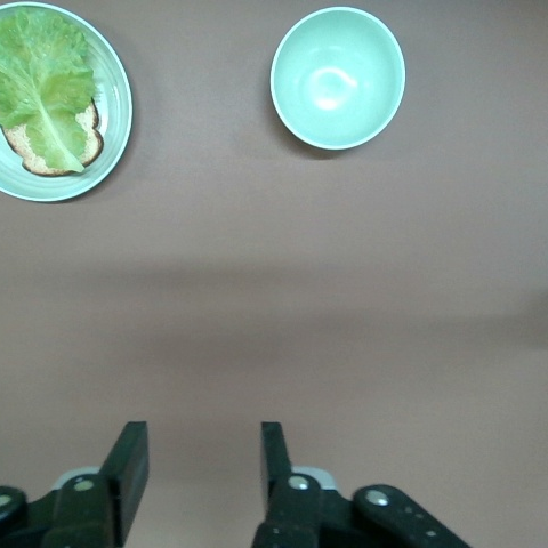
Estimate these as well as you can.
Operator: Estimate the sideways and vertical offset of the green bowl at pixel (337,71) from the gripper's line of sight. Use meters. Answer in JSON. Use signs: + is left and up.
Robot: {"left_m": -0.125, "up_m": 0.259}
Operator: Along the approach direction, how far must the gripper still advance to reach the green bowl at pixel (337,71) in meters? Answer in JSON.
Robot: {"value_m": 0.337}
